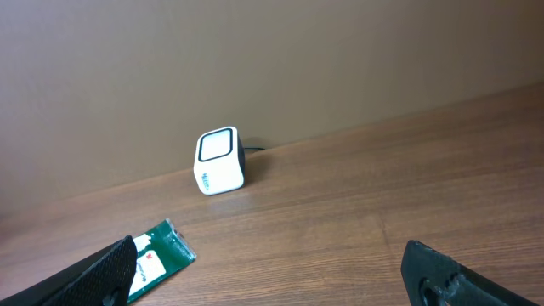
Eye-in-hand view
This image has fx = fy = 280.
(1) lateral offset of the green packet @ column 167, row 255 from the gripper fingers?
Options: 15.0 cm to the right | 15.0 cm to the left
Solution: 15.0 cm to the left
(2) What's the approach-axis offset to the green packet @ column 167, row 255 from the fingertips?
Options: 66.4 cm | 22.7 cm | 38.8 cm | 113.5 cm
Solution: 22.7 cm
